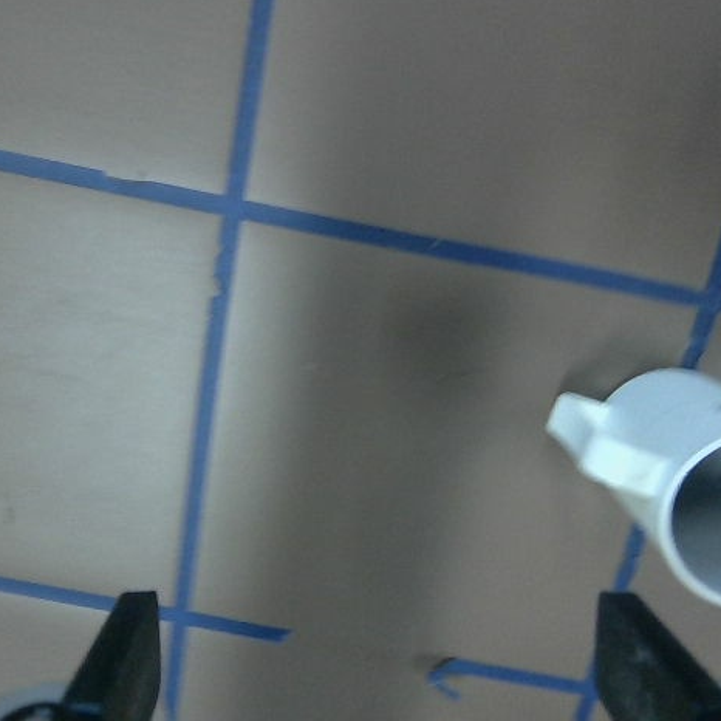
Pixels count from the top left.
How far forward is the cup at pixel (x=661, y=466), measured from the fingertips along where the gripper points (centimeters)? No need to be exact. about 13 cm
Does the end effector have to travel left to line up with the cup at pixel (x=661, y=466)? no
